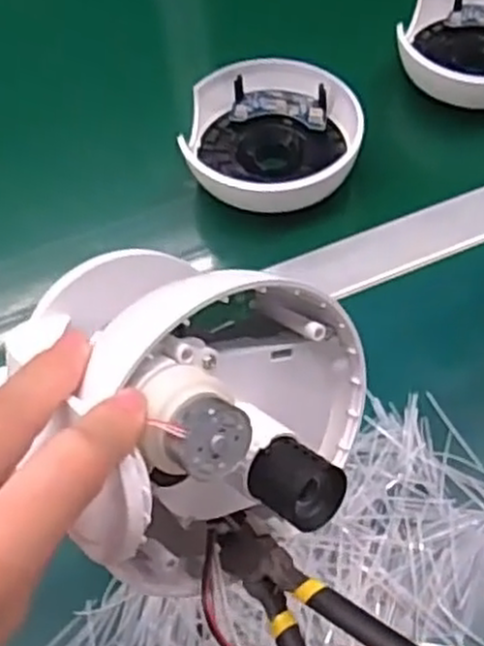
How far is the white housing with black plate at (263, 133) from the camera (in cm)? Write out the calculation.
Edge pixels: (177, 136), (364, 135)
Physical size ≈ 12.4 cm
Size in pixels = √((364 − 177)² + (136 − 135)²) = 187 px
Focal length ≈ 750 px
Depth = focal length × physical size / size in pixels = 750 × 12.4 / 187 = 49.7 cm
